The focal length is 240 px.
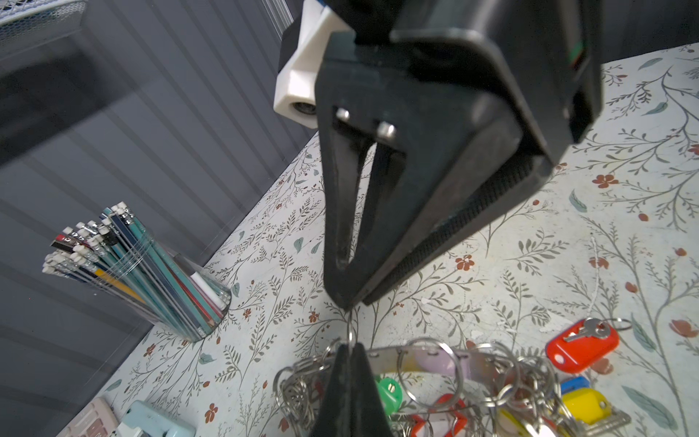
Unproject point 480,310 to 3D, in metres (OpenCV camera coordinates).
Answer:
(0.119, 0.078, 0.223)

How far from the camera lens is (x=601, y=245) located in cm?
21.6

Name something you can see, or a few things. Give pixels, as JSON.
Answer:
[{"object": "small split ring", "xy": [352, 328]}]

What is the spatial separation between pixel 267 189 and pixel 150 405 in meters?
0.436

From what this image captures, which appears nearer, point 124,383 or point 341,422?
point 341,422

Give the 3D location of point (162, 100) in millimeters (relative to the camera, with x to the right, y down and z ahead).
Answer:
(-336, -198, 440)

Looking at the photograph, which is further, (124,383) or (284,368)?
(124,383)

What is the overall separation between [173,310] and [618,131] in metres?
0.581

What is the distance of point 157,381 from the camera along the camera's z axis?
33.1 centimetres

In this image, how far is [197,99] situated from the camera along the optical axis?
48.5cm

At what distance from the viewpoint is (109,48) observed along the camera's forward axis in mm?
382

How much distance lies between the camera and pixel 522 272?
0.229 metres

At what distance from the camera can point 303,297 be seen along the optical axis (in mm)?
322

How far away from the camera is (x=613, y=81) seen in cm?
34.0

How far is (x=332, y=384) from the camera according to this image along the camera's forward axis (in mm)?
72

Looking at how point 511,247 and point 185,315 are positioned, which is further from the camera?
point 185,315

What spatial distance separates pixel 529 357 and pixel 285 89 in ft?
0.783

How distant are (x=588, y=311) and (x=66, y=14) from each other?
1.940 feet
